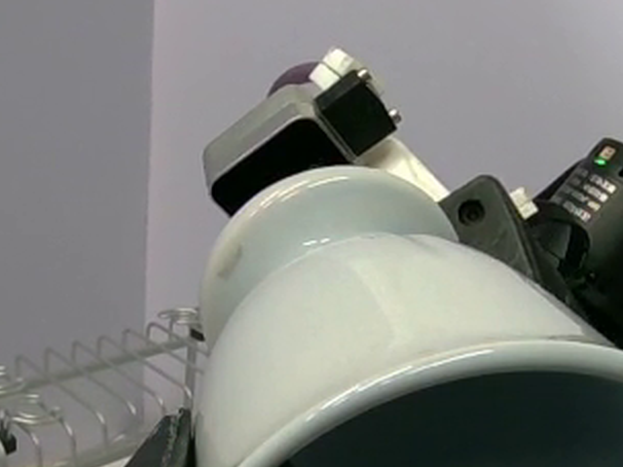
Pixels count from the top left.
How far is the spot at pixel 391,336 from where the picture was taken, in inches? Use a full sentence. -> The camera is separated from the spot at pixel 391,336 by 4.4 inches.
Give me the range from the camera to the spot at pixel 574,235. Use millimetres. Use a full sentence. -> Seen from the camera, the spot at pixel 574,235 lies at a depth of 302 millimetres.
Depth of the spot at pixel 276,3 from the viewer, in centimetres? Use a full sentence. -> The depth of the spot at pixel 276,3 is 86.2 centimetres.
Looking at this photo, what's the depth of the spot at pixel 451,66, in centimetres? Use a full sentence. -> Looking through the camera, the spot at pixel 451,66 is about 79.2 centimetres away.
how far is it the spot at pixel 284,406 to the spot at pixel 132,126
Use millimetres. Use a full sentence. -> The spot at pixel 132,126 lies at a distance from the spot at pixel 284,406 of about 859 millimetres.
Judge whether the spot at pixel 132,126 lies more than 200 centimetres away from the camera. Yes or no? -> No.
